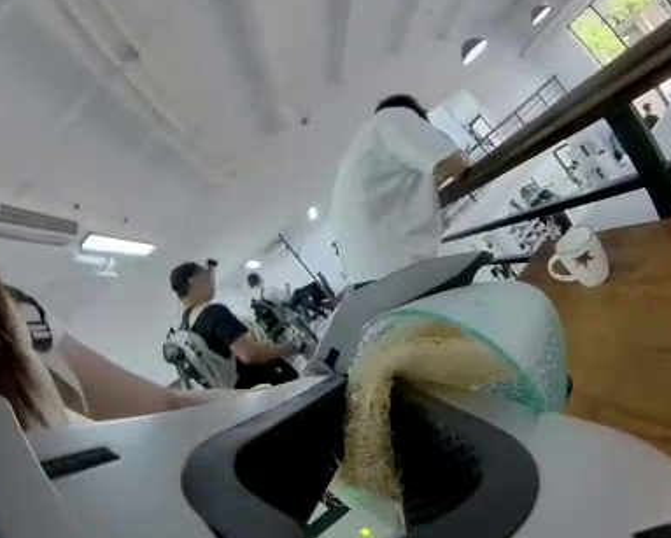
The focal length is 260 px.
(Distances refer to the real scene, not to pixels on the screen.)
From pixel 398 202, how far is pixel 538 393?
2.480ft

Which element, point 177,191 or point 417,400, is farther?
point 177,191

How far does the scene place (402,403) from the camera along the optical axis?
0.09m

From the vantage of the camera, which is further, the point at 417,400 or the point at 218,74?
the point at 218,74

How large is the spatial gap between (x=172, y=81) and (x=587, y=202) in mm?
3330

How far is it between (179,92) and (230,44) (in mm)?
725

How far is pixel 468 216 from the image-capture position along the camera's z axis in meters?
4.17

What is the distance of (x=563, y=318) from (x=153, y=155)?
381.9cm

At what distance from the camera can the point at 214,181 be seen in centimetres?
387.4

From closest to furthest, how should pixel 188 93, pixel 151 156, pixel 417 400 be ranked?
pixel 417 400
pixel 188 93
pixel 151 156

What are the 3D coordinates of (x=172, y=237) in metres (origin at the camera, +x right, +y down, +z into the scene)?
(-2.707, -0.481, 4.114)

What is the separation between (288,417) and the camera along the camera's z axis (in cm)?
7.5

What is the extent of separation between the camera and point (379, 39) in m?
3.07

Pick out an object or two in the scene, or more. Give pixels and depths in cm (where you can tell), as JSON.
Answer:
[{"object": "cup", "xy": [517, 332], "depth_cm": 8.8}, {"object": "yellowish mesh scrubber", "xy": [374, 428]}]

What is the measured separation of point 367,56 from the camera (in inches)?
130.51

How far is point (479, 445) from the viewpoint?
0.05 m

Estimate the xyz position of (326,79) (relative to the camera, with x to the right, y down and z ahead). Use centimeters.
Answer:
(-19.5, -276.3, 336.6)

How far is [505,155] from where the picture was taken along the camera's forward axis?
1.880ft
